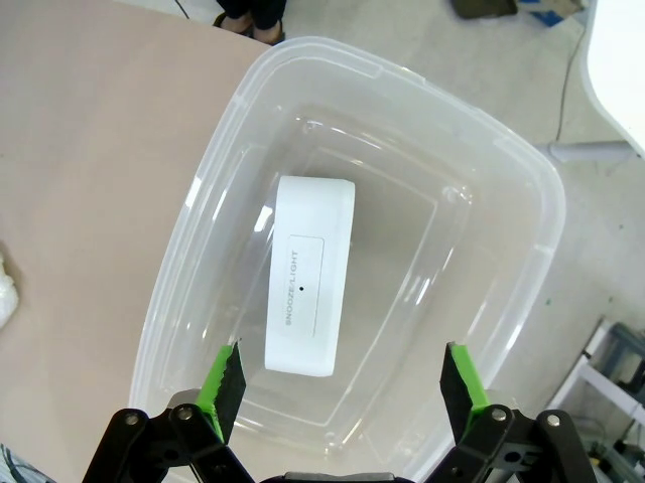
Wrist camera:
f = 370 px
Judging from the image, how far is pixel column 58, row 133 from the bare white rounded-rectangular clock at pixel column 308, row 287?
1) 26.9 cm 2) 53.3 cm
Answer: 1
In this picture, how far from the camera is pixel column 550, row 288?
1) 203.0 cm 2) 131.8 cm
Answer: 2
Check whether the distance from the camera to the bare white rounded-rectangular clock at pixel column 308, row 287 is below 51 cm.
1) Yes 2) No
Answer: 1
